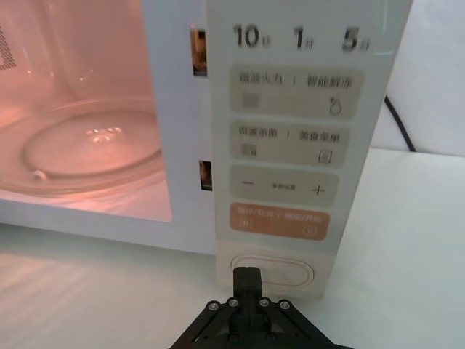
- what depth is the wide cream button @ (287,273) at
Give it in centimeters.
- 19.4 centimeters
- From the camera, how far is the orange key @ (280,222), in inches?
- 6.7 inches
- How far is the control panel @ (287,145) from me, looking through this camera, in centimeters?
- 14.2 centimeters
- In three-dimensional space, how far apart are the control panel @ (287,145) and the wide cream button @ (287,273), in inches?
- 3.8 inches
